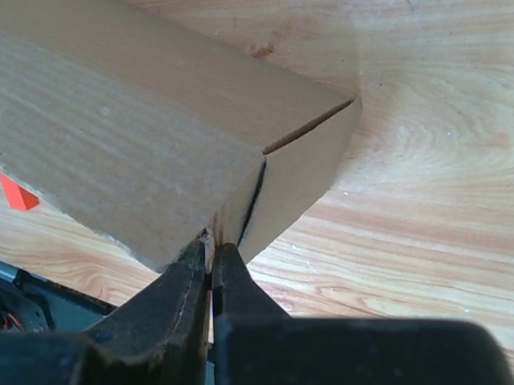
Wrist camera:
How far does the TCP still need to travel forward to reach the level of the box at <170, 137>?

0.026m.

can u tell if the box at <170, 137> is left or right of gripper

Left.

